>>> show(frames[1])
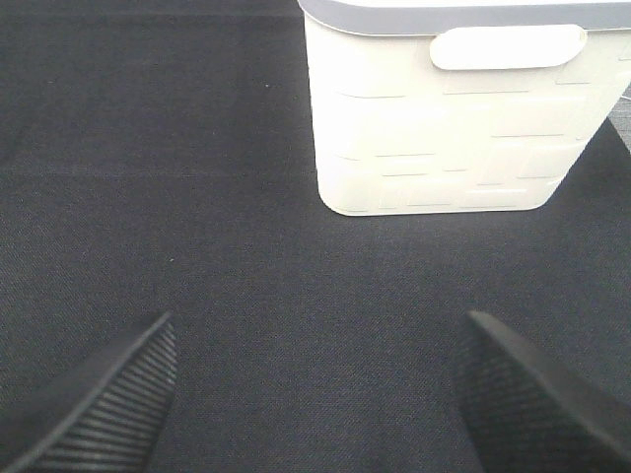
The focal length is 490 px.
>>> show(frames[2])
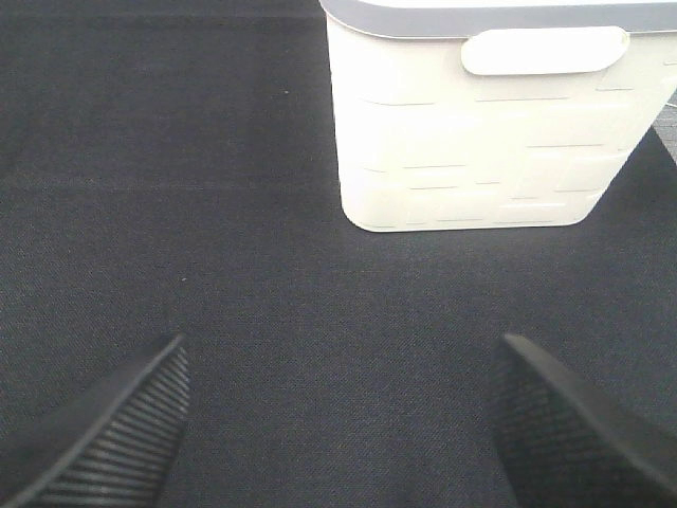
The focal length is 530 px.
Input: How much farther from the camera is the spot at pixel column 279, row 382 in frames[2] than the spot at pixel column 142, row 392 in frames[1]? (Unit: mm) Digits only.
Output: 253
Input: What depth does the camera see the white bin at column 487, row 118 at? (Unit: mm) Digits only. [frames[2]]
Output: 320
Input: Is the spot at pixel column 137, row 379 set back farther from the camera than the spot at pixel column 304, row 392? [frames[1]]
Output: no
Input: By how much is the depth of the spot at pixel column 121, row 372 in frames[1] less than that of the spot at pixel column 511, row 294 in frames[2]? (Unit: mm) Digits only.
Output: 301
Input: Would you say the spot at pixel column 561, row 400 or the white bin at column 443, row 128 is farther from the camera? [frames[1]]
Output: white bin at column 443, row 128
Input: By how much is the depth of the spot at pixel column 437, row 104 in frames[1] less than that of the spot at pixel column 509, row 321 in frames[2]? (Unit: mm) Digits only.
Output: 61
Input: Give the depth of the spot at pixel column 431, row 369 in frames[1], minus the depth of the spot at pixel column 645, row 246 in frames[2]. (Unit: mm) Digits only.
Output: -75
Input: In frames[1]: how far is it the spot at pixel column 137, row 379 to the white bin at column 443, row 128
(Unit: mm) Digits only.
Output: 283
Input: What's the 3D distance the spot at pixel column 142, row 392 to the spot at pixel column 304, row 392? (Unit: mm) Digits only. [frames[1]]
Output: 252
